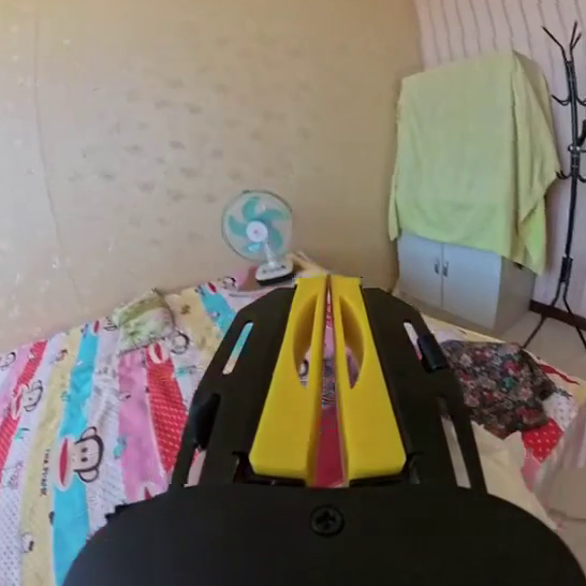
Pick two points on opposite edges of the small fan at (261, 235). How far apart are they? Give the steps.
Physical size ≈ 29.8 cm
Edge pixels: (222, 235), (291, 235)
Size in pixels = 291 − 222 = 69 px
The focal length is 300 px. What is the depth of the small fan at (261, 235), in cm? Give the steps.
Depth = focal length × physical size ÷ size in pixels = 300 × 29.8 ÷ 69 = 129.6 cm
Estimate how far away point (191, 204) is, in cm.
126.1
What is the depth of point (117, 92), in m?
0.93
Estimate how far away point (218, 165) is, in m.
1.28
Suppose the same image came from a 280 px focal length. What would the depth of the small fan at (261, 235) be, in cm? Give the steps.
Depth = focal length × physical size ÷ size in pixels = 280 × 29.8 ÷ 69 = 120.9 cm
